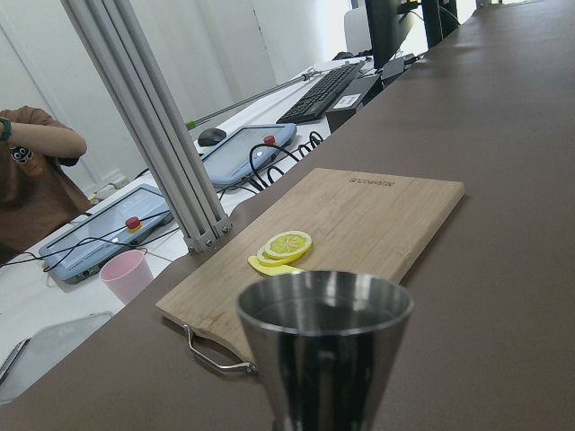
[request] The spot at (172, 270): more than 1 m from the lens or not?
[reply] No
[request] Which object lies further away from the lens, the spot at (402, 130) or the spot at (262, 174)?
[reply] spot at (262, 174)
[request] Is the spot at (44, 208) farther from the camera than the spot at (386, 377), or is it the other way around?
[reply] spot at (44, 208)
[request] So how far away from us is the spot at (456, 304) in this picture in meters? Leave out the unit.
[reply] 0.387
[request] Distance of the spot at (530, 192) from camera < 1 m?
[reply] Yes
[request] If you measured straight from the spot at (386, 377) to the spot at (530, 192) with a ruler, what would you get in meters? Leave out the unit.
[reply] 0.461
